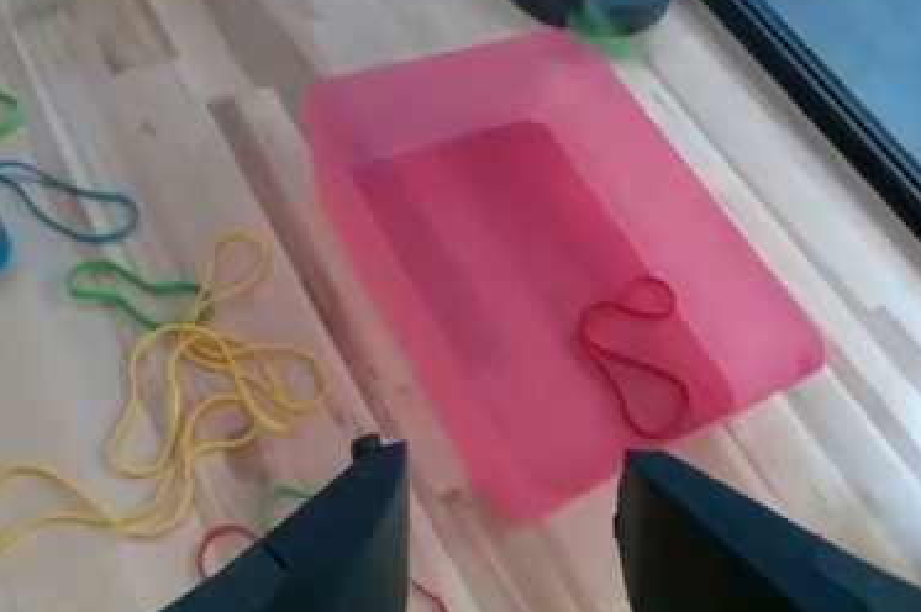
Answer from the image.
- fingertips to the translucent pink bin @ column 512, row 193, forward component along the tool axis only? Give it in cm. Round it. Leave out the unit.
= 40
